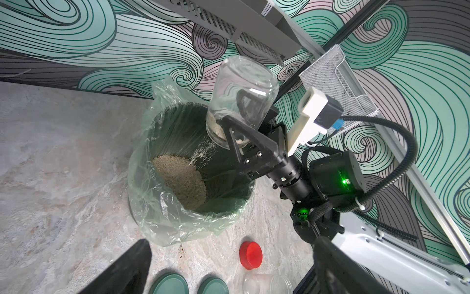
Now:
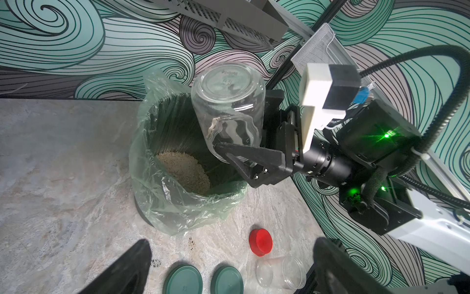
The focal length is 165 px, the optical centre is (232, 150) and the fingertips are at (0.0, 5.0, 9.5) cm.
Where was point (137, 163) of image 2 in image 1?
[136, 172]
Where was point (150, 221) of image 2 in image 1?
[144, 231]
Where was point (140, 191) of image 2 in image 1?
[136, 199]
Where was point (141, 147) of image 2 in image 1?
[142, 156]
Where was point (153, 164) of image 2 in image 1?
[153, 176]
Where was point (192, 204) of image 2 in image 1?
[189, 222]
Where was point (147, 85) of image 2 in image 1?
[155, 91]
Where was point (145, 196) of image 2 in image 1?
[140, 205]
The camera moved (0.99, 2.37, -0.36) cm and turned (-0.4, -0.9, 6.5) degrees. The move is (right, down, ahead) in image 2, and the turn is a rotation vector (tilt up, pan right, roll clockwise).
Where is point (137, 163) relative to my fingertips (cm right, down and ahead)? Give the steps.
Same point in image 1: (136, 172)
Lens distortion: small
Without the rotation = (136, 172) rotated by (0.4, 0.9, -6.5) degrees = (143, 181)
Shift in y = 181 − 163 = 18 px
Pixels from centre = 181 − 150 = 31 px
Depth = (focal length × move down − pixels from centre × move ahead) ÷ shift = (165 × 2.37 − 31 × (-0.36)) ÷ 18 = (391.05 − (-11.16)) ÷ 18 = 402.21 ÷ 18 = 22.3 cm
Right of the camera = (x − centre x) × depth ÷ focal length = (137 − 232) × 22.3 ÷ 165 = -12.8 cm
Down from the camera = (y − centre y) × depth ÷ focal length = (163 − 150) × 22.3 ÷ 165 = 1.8 cm
From the fingertips = (right, down, depth) − fingertips = (-12.8, 1.8, 22.3) − (0.0, 5.0, 9.5) = (-12.8, -3.2, 12.8) cm
Between the fingers? no
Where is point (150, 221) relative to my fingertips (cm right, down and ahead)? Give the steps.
Same point in image 1: (144, 231)
Lens distortion: small
Without the rotation = (144, 231) rotated by (0.4, 0.9, -6.5) degrees = (157, 238)
Shift in y = 238 − 221 = 17 px
Pixels from centre = 238 − 150 = 88 px
Depth = (focal length × move down − pixels from centre × move ahead) ÷ shift = (165 × 2.37 − 88 × (-0.36)) ÷ 17 = (391.05 − (-31.68)) ÷ 17 = 422.73 ÷ 17 = 24.9 cm
Right of the camera ≈ -12.3 cm
Down from the camera ≈ 10.0 cm
From the fingertips = (right, down, depth) − fingertips = (-12.3, 10.0, 24.9) − (0.0, 5.0, 9.5) = (-12.3, 5.0, 15.4) cm
Between the fingers? no
